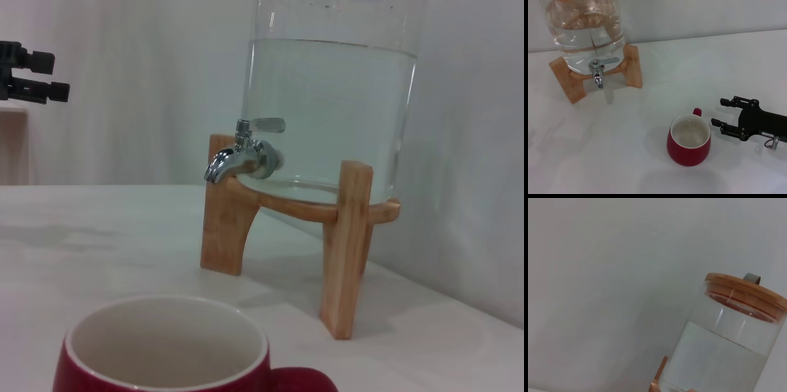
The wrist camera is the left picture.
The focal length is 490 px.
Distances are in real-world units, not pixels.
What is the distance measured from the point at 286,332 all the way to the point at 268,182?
0.13m

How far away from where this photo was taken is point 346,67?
0.39 metres

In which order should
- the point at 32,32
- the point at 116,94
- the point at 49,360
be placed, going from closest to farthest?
the point at 49,360, the point at 116,94, the point at 32,32

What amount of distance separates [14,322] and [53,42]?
58.10 inches

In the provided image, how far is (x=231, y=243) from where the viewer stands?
51.3 centimetres

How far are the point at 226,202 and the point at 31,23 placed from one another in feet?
5.53

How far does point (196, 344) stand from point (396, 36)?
288mm

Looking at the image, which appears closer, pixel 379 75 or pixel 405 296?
pixel 379 75

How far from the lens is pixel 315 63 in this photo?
38.7 centimetres

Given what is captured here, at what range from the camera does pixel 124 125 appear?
4.020ft

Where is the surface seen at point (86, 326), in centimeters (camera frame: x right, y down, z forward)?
(-7.4, 5.3, 20.4)

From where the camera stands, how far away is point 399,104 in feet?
1.36

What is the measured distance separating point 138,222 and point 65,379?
0.52 meters

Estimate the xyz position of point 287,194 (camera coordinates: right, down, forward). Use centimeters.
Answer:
(1.7, -0.3, 42.2)

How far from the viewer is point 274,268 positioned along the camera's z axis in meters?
0.56

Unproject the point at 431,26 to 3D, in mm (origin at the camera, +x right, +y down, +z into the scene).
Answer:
(175, -184, 535)

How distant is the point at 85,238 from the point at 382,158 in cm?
37.4

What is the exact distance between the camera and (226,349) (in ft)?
0.75

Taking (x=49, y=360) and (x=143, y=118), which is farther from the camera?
(x=143, y=118)

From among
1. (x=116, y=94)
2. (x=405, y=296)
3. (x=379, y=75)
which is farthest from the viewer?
(x=116, y=94)

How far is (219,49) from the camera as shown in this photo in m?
0.88

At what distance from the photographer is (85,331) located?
0.20 m

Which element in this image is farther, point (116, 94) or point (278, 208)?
point (116, 94)
